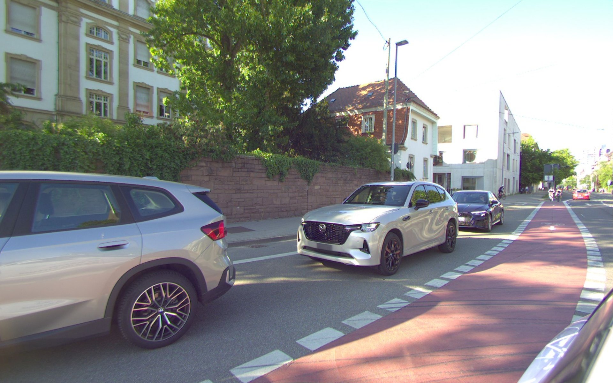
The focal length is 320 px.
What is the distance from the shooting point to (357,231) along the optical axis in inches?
208

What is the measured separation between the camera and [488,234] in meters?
10.2

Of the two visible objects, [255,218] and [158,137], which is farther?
[255,218]

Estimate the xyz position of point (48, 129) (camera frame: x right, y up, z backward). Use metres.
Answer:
(-6.67, 1.49, -8.33)

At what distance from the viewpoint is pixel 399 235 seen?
593cm

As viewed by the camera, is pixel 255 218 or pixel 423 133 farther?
pixel 423 133

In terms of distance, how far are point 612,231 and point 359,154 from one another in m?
12.2

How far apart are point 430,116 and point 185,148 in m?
25.8

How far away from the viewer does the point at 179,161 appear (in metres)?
9.82

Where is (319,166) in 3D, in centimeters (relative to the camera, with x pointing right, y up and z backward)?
(79, 99, -1514)

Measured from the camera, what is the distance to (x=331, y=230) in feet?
18.8

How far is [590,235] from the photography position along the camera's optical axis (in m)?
9.92

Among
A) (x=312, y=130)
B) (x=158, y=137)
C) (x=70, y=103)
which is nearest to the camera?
(x=158, y=137)

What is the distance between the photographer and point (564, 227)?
11652 millimetres

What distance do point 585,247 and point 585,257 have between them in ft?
4.97

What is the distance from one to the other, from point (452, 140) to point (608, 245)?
39.3m

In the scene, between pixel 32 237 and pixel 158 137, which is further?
pixel 158 137

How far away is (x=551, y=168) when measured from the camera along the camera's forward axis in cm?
6087

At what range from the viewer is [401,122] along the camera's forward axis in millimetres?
25902

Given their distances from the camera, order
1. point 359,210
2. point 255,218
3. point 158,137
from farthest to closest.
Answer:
point 255,218 → point 158,137 → point 359,210

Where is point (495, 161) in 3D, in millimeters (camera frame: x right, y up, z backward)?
(25170, 3242, -41196)

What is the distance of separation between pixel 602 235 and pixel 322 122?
12.9 metres

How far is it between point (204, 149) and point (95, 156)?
3086 millimetres
